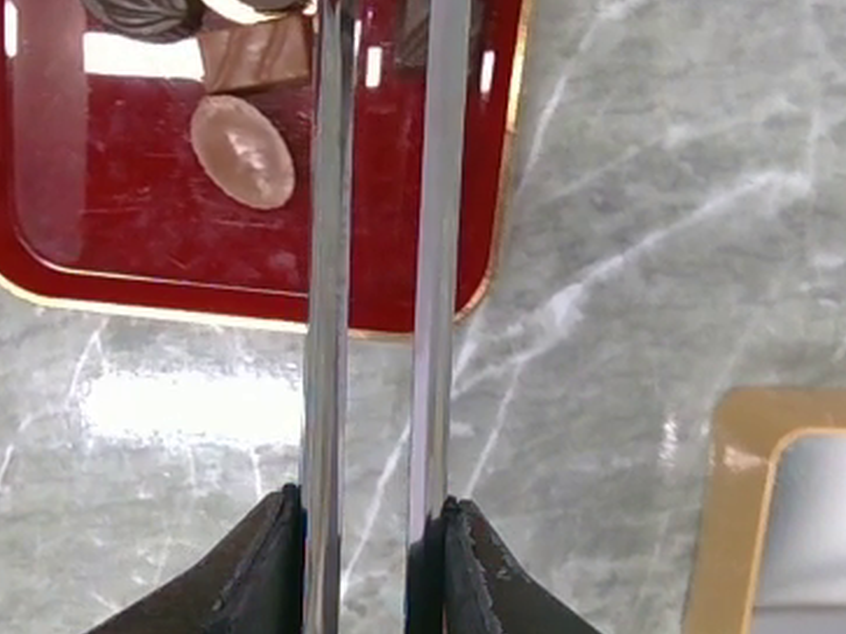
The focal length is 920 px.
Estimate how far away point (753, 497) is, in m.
0.290
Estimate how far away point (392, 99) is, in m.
0.289
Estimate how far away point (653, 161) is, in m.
0.301
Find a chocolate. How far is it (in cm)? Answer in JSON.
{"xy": [241, 150], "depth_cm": 27.5}
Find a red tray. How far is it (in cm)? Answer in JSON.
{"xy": [92, 208], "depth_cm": 29.6}
